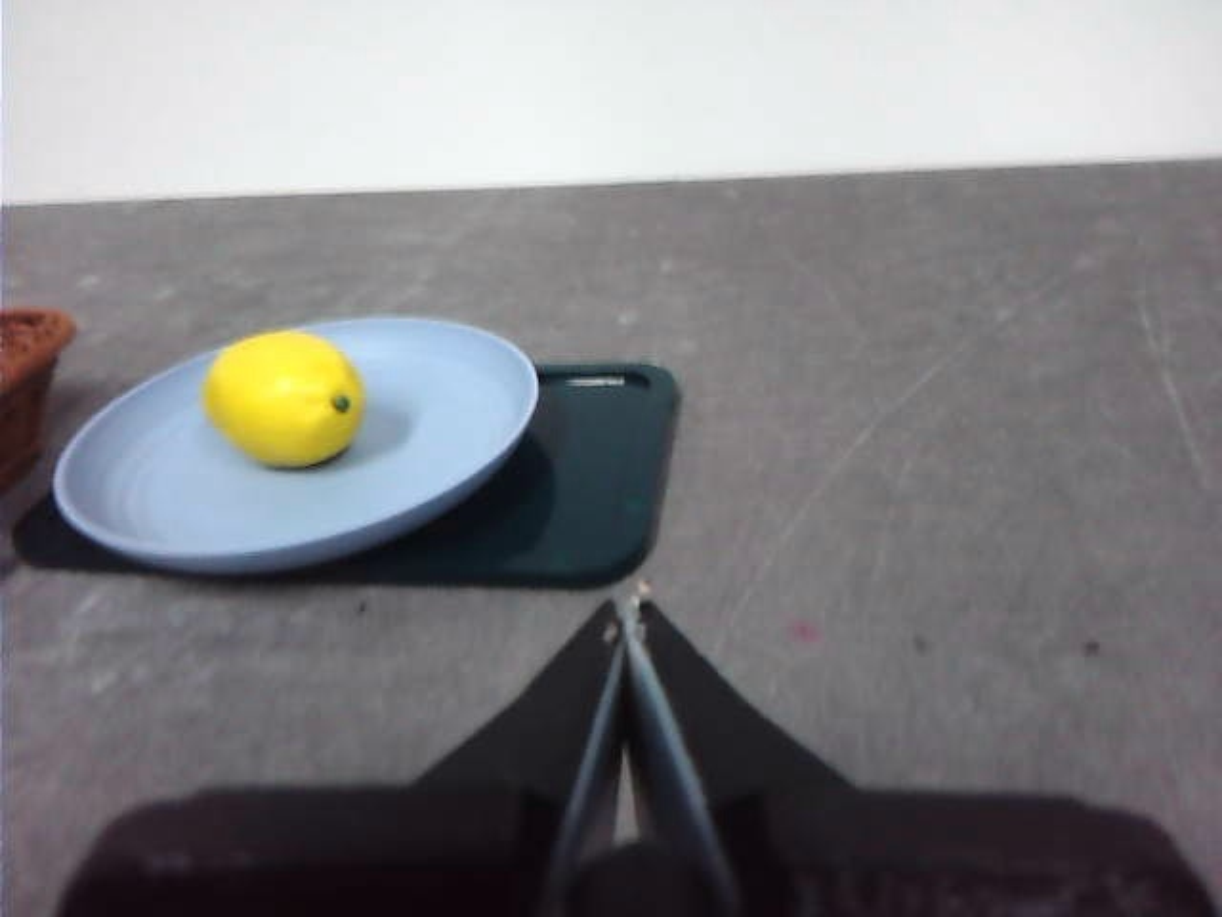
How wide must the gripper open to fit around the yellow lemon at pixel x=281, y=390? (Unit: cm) around 6.6 cm
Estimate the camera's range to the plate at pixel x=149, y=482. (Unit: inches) around 14.6 in
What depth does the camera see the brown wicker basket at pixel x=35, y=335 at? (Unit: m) around 0.390 m
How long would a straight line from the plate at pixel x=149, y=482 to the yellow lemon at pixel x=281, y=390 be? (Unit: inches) around 3.1 in
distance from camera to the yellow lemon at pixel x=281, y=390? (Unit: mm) around 348 mm
